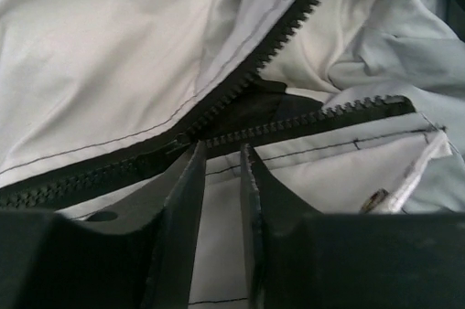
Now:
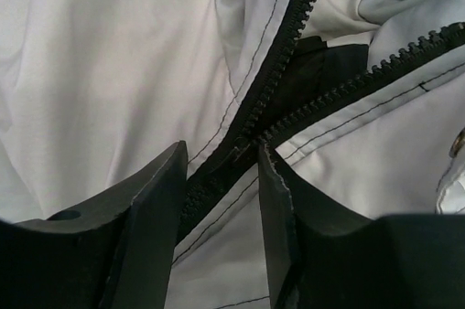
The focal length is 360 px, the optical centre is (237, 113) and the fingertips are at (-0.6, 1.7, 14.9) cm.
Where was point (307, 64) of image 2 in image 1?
[262, 102]
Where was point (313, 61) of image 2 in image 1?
[269, 102]
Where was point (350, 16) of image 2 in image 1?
[318, 75]
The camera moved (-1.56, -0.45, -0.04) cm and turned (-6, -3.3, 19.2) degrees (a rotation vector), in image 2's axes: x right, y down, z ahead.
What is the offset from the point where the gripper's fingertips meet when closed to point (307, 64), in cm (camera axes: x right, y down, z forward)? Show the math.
Match in image 1: (262, 102)
Lens distortion: small
Without the rotation = (262, 102) rotated by (6, 3.3, -19.2) degrees = (271, 53)
Parallax in x = 271 − 307 = -36 px
Pixels from centre = 271 − 237 = 34 px
Depth = (focal length × move right − pixels from centre × move ahead) / parallax = (360 × (-1.56) − 34 × (-0.04)) / (-36) = (-561.6 − (-1.36)) / (-36) = -560.24 / (-36) = 15.6 cm
Right of the camera = (x − centre x) × depth / focal length = (307 − 237) × 15.6 / 360 = 3.0 cm
Down from the camera = (y − centre y) × depth / focal length = (64 − 113) × 15.6 / 360 = -2.1 cm
From the fingertips = (right, down, depth) − fingertips = (3.0, -2.1, 15.6) − (-0.6, 1.7, 14.9) = (3.6, -3.8, 0.7) cm
Between the fingers? no
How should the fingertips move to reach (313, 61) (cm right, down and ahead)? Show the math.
Match in image 1: (269, 102)
Lens distortion: small
Without the rotation = (269, 102) rotated by (6, 3.3, -19.2) degrees = (278, 51)
Parallax in x = 278 − 313 = -35 px
Pixels from centre = 278 − 237 = 41 px
Depth = (focal length × move right − pixels from centre × move ahead) / parallax = (360 × (-1.56) − 41 × (-0.04)) / (-35) = (-561.6 − (-1.64)) / (-35) = -559.96 / (-35) = 16.0 cm
Right of the camera = (x − centre x) × depth / focal length = (313 − 237) × 16.0 / 360 = 3.4 cm
Down from the camera = (y − centre y) × depth / focal length = (61 − 113) × 16.0 / 360 = -2.3 cm
From the fingertips = (right, down, depth) − fingertips = (3.4, -2.3, 16.0) − (-0.6, 1.7, 14.9) = (4.0, -4.0, 1.1) cm
Between the fingers? no
